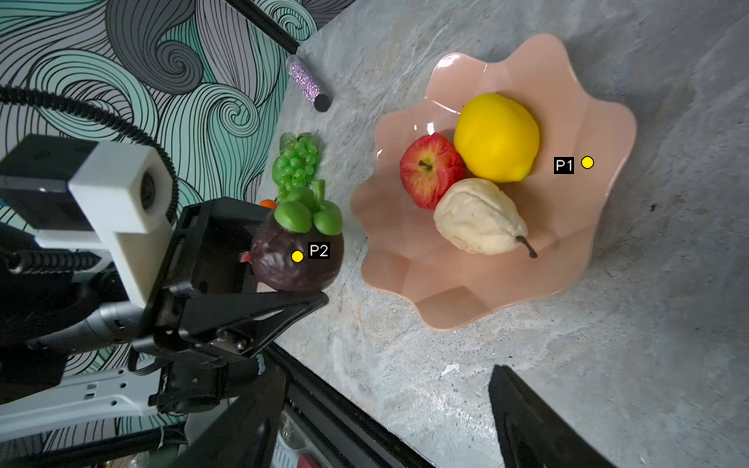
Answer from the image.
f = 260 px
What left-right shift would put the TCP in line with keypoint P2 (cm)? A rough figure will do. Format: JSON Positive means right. {"right_cm": -5}
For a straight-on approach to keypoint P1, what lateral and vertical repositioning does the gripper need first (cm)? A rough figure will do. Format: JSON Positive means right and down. {"right_cm": 15, "down_cm": -4}
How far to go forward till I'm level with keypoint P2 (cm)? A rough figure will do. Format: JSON {"value_cm": 7}
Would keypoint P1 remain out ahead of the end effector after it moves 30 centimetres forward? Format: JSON {"value": false}
